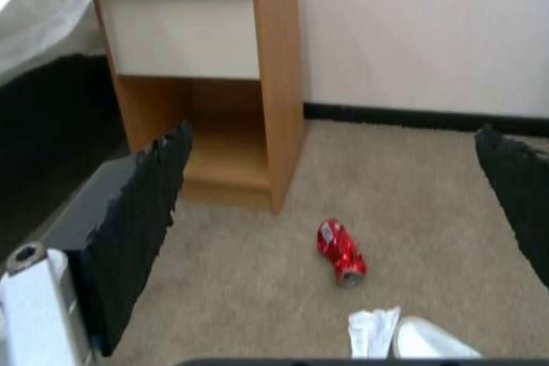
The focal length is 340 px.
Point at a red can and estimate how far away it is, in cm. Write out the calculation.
Pixel: (341, 252)
Endpoints: (326, 258), (354, 242)
Size in pixels = √((354 - 326)² + (258 - 242)²) = 32 px
True size ≈ 6.5 cm
Depth = focal length · true size / size in pixels = 340 · 6.5 / 32 = 69.1 cm
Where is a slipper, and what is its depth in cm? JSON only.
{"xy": [431, 341], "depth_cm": 57.2}
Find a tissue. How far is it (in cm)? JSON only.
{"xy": [371, 329], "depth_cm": 62.1}
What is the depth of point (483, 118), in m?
1.043
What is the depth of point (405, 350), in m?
0.571
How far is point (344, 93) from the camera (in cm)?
112.3
